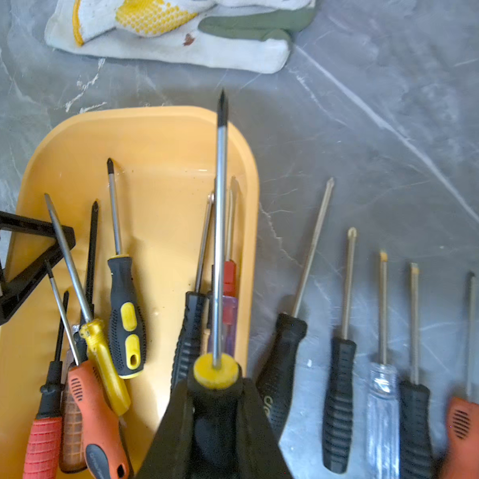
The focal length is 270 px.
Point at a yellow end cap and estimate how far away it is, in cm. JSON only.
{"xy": [212, 378], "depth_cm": 7.9}
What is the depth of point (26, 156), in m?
0.270
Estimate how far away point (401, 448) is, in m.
0.162
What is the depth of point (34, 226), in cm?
18.4
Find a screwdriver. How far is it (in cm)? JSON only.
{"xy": [276, 378], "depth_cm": 17.3}
